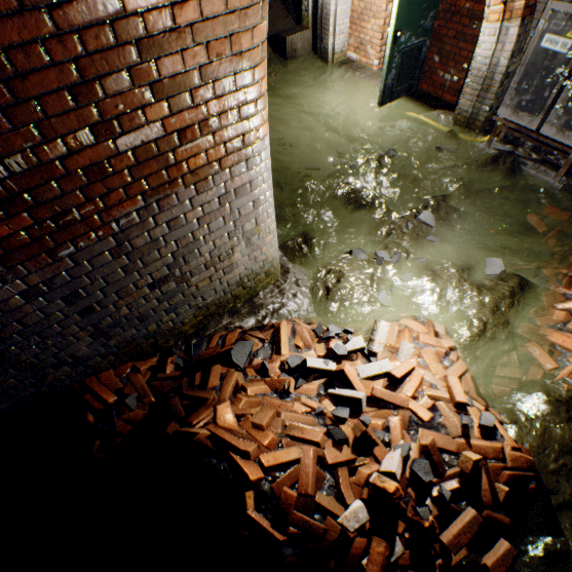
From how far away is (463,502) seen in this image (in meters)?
2.44

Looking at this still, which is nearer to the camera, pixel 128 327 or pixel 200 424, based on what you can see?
pixel 200 424

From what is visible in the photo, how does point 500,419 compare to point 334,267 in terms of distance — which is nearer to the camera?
point 500,419

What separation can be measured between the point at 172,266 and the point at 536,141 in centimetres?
549

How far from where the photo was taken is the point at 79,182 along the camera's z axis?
5.74 ft

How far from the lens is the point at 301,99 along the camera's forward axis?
23.5 ft

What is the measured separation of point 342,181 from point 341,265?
1.79m

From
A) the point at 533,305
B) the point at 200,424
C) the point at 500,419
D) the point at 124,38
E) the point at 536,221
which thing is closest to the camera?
the point at 124,38

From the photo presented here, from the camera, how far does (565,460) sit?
8.72ft

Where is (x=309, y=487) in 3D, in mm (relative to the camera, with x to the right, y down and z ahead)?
(165, 1414, 2287)

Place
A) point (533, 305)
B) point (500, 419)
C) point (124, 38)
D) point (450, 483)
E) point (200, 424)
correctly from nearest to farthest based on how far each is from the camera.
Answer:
point (124, 38), point (200, 424), point (450, 483), point (500, 419), point (533, 305)

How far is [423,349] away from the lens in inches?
129

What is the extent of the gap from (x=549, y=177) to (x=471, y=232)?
1.60 metres

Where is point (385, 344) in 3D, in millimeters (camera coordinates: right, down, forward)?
(1028, 606, 3386)

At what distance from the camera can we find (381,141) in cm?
607

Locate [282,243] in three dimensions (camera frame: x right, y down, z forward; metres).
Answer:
(-0.04, -0.55, 4.33)

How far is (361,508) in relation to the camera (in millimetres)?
2295

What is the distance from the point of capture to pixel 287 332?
323 cm

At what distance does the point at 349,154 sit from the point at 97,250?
17.0ft

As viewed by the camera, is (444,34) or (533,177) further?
(444,34)

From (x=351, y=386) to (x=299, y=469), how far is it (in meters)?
0.87

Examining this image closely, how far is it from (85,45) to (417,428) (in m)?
3.20

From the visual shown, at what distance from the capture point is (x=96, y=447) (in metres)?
2.57
